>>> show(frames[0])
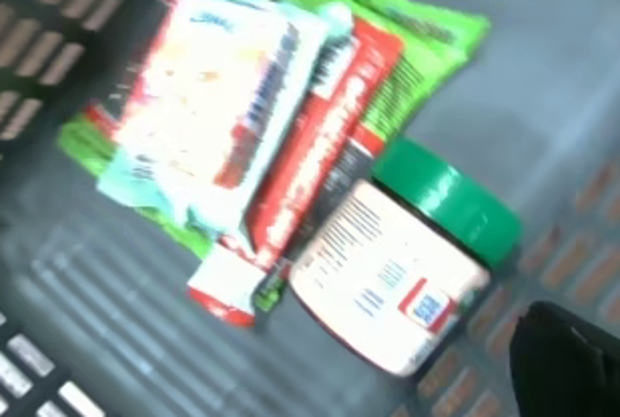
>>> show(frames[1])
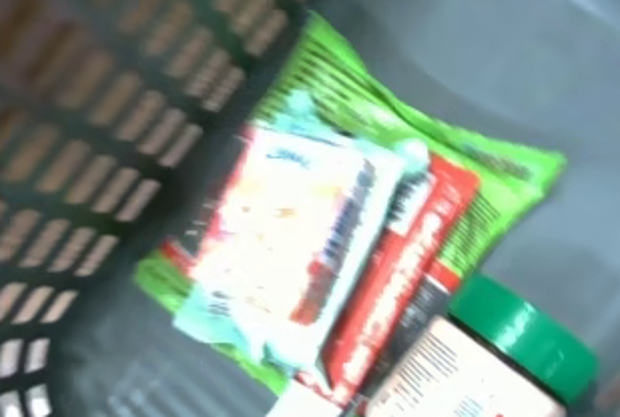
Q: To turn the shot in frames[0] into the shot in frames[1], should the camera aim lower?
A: no
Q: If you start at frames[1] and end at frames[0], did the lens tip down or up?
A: down
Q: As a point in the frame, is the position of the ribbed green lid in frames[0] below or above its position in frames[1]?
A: above
